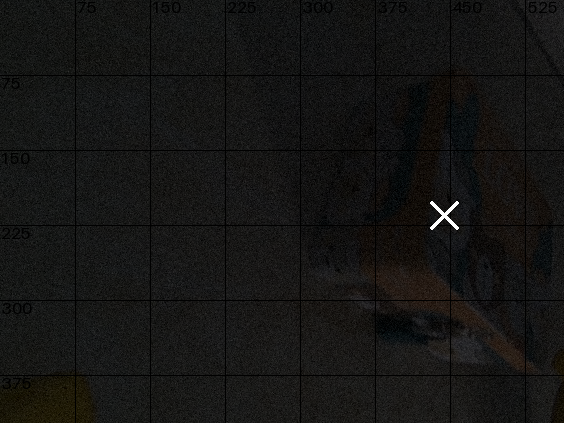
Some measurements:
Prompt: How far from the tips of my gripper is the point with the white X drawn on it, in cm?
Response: 14.8cm.

